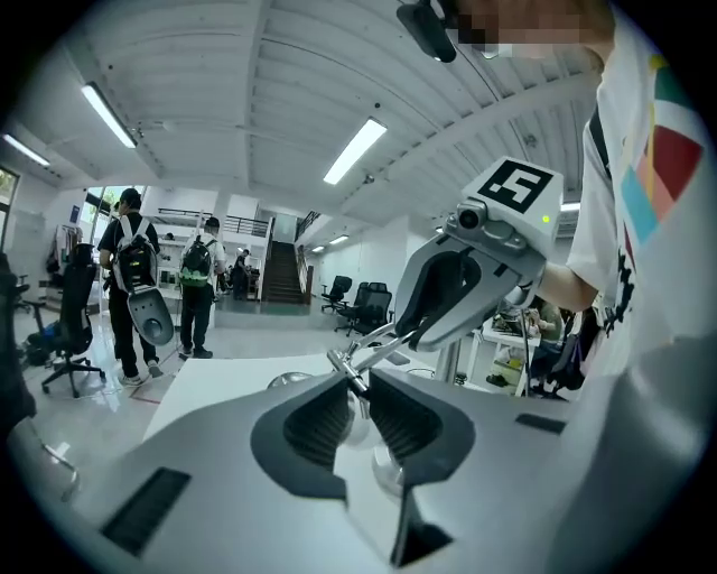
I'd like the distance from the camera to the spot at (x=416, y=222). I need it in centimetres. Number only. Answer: 372.3
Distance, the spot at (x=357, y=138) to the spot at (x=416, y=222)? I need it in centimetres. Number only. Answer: 274.5
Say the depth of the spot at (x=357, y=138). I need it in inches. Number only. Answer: 52.7
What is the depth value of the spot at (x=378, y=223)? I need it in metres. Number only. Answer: 4.137
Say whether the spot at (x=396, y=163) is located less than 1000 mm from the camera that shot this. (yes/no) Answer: No
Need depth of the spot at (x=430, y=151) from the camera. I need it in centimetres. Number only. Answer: 162.2
